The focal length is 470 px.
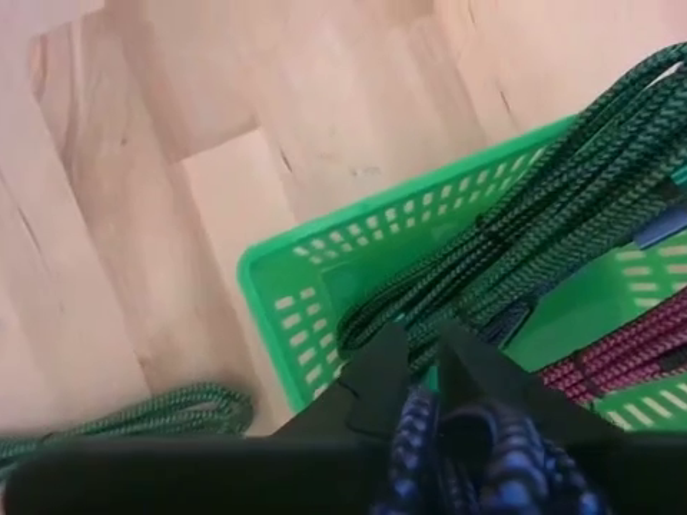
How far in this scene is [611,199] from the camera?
0.428 ft

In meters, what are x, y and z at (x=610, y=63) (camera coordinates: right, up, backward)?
(0.119, 0.086, -0.197)

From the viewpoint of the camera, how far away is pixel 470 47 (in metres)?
0.20

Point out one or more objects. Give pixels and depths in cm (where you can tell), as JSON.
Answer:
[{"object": "loose green cable", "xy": [99, 427]}, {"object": "blue braided cable", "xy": [463, 444]}, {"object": "green basket", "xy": [301, 309], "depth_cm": 17.9}]

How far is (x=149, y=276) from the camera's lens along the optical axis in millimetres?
221

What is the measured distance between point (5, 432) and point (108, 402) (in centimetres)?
5.2

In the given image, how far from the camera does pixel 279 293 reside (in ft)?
0.55

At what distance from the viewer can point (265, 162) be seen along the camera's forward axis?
21.5cm

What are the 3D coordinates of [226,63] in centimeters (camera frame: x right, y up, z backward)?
(-5.3, 8.8, -21.6)

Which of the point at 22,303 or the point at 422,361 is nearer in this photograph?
the point at 422,361

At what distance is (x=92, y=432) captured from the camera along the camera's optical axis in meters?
0.21

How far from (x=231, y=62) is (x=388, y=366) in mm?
184

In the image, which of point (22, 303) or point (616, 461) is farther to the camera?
point (22, 303)

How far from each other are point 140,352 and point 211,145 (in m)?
0.10

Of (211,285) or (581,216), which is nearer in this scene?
(581,216)

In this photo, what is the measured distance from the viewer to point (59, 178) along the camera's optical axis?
0.739 ft

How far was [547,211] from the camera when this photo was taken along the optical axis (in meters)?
0.14

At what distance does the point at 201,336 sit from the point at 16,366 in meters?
0.09
